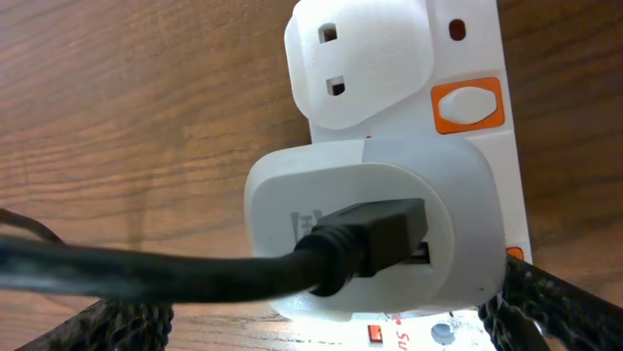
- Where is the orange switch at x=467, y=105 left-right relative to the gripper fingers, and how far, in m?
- right by 0.049 m
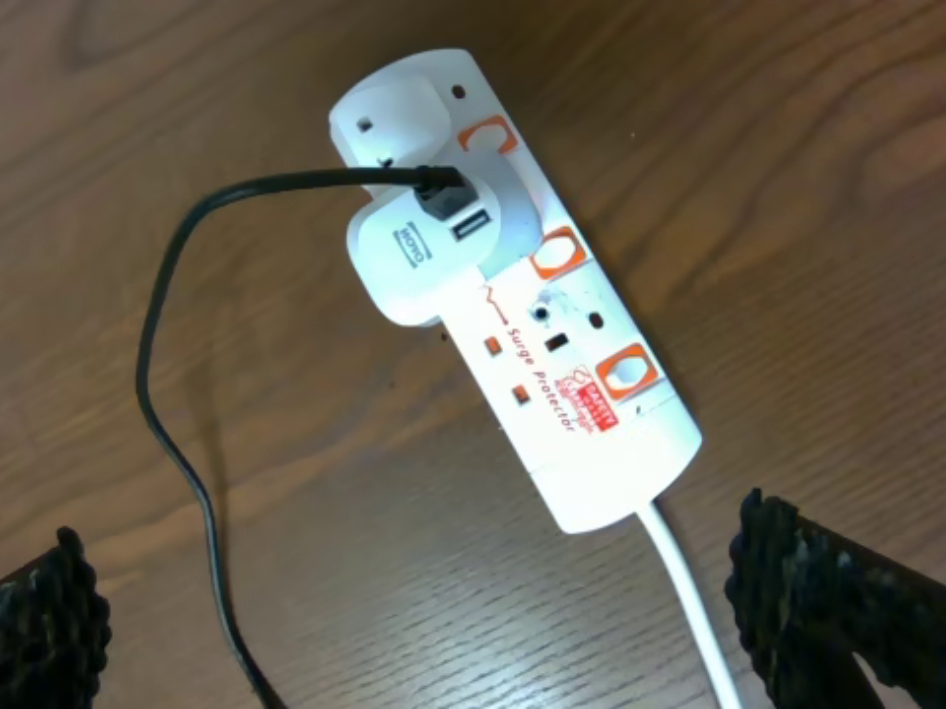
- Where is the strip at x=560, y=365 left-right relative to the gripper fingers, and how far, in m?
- right by 0.063 m
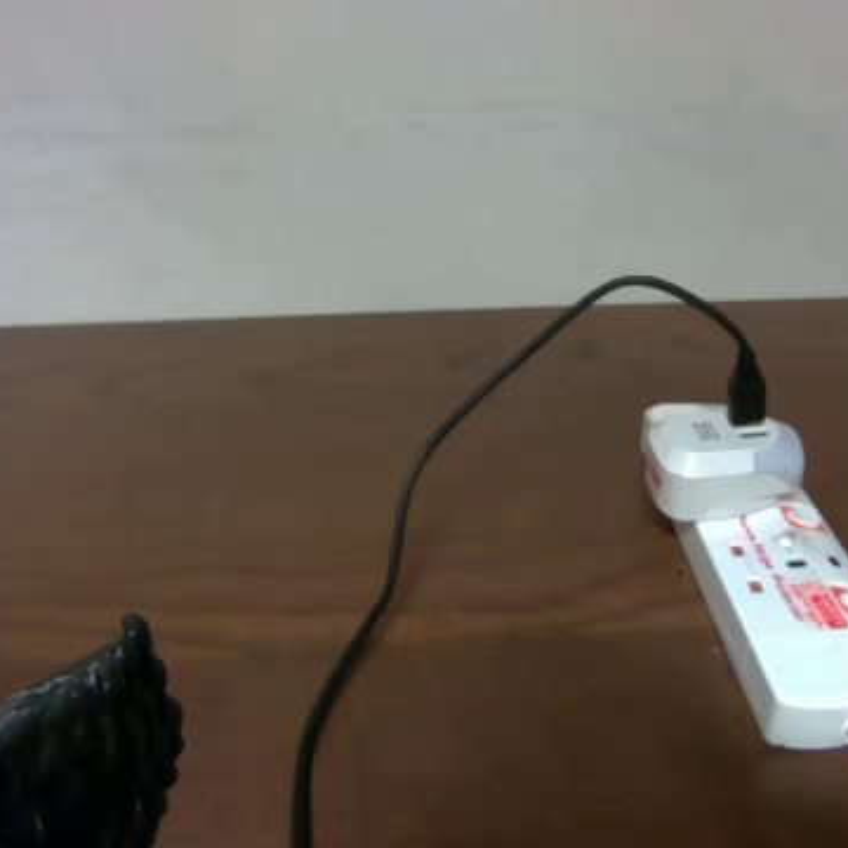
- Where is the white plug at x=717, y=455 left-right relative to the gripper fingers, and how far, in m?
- right by 0.079 m
